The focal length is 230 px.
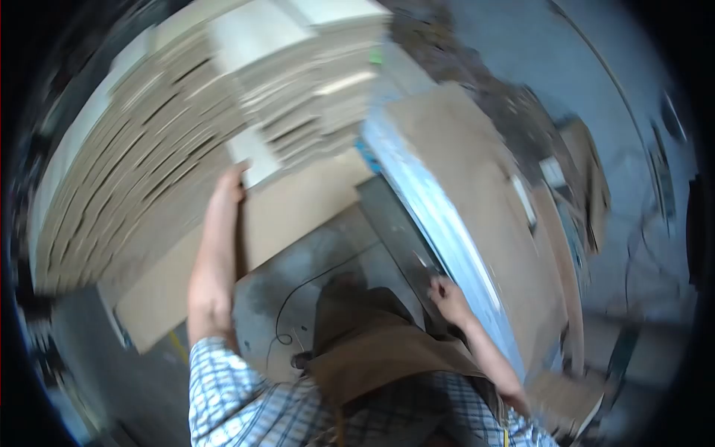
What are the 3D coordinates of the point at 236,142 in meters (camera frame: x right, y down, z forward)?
(-0.307, -0.228, 0.493)

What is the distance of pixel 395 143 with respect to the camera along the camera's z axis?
628mm

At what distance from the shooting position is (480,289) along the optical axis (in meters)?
0.637

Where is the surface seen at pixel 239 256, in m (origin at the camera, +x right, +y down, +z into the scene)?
(-0.313, 0.068, 0.555)

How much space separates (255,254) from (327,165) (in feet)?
1.010

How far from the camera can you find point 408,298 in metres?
1.433

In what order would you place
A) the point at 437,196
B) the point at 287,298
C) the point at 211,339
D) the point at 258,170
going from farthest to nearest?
the point at 287,298
the point at 437,196
the point at 258,170
the point at 211,339

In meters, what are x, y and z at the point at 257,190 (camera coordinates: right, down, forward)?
(-0.265, -0.109, 0.564)

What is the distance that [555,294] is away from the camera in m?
0.618

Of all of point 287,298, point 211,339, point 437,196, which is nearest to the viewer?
point 211,339

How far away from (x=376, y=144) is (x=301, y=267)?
985 mm

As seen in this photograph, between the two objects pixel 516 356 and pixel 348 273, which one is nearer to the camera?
pixel 516 356

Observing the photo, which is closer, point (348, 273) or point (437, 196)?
point (437, 196)

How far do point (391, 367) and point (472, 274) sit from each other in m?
0.534

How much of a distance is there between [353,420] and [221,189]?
1.469 ft

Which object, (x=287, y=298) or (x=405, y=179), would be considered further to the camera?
(x=287, y=298)

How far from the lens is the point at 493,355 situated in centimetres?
38.1

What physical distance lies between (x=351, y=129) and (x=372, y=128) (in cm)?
15.2

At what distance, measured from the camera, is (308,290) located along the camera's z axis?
1.407 metres

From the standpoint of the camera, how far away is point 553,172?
66.0 centimetres

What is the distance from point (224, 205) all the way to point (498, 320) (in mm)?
872

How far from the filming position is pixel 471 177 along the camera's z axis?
644 millimetres

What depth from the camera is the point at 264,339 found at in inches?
52.82
